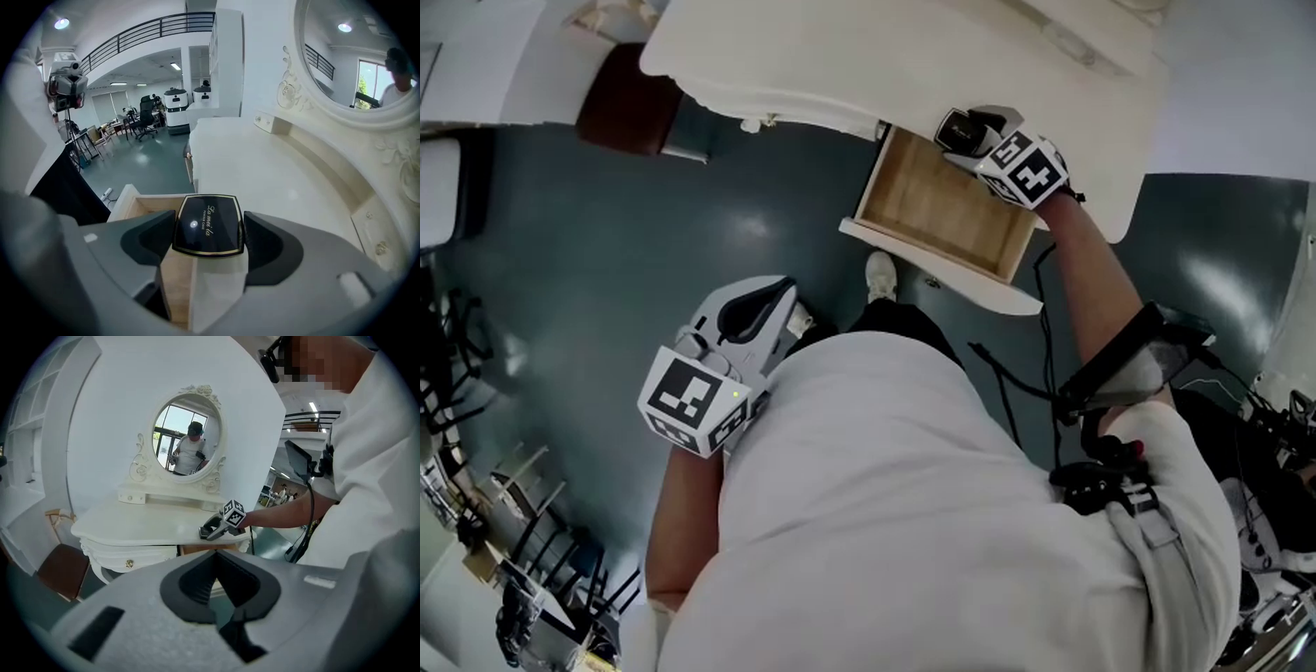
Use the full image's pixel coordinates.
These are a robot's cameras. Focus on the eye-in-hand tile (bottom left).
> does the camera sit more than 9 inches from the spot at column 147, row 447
Yes
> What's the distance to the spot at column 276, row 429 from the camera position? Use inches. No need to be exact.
The spot at column 276, row 429 sits about 33 inches away.
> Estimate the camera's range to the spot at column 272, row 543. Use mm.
It's about 1983 millimeters away.
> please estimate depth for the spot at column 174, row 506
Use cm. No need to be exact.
The camera is 65 centimeters from the spot at column 174, row 506.
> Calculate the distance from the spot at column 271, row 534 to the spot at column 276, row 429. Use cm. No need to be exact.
They're about 238 centimeters apart.
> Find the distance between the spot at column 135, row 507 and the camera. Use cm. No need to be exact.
Maybe 49 centimeters.
